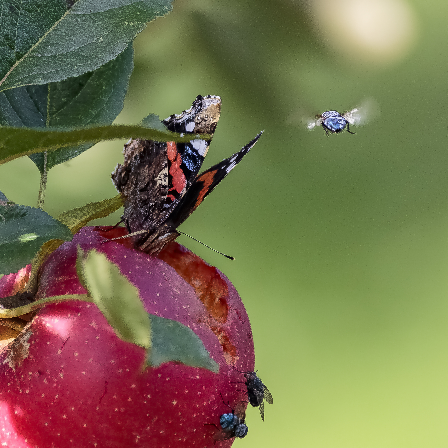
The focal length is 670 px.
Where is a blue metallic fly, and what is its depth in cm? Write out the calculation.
Pixel: (346, 118)
Edge pixels: (307, 126), (378, 109)
Span in pixels = sqrt((378 - 307)^2 + (126 - 109)^2) = 73 px
True span ≈ 2.0 cm
Depth = focal length * true span / span in pixels = 670 * 2.0 / 73 = 18.4 cm
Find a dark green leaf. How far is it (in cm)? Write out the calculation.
Pixel: (79, 103)
Edge pixels: (29, 156), (132, 62)
Span in pixels = sqrt((132 - 29)^2 + (156 - 62)^2) = 139 px
True span ≈ 3.0 cm
Depth = focal length * true span / span in pixels = 670 * 3.0 / 139 = 14.5 cm
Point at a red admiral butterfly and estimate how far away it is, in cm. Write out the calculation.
Pixel: (171, 175)
Edge pixels: (135, 244), (219, 97)
Span in pixels = sqrt((219 - 135)^2 + (244 - 97)^2) = 169 px
True span ≈ 3.6 cm
Depth = focal length * true span / span in pixels = 670 * 3.6 / 169 = 14.3 cm
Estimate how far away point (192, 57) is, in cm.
25.0
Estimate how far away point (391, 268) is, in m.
0.251
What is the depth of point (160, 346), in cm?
9.1
